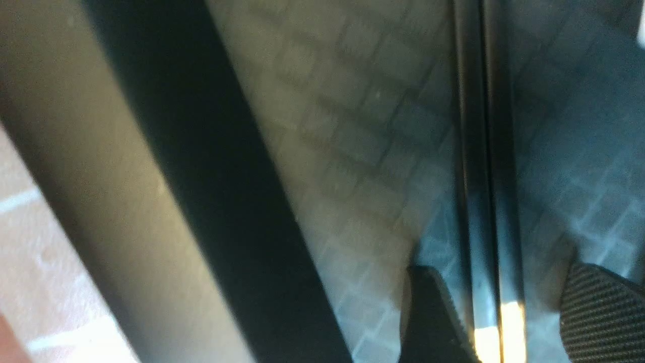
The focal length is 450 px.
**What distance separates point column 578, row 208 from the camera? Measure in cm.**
10.9 cm, roughly.

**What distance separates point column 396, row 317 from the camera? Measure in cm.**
11.8 cm or so.

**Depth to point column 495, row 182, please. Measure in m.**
The depth is 0.107 m.

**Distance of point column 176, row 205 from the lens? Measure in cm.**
The camera is 8.1 cm from point column 176, row 205.

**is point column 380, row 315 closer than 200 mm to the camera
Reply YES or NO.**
YES

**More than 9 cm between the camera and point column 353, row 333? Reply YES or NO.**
YES

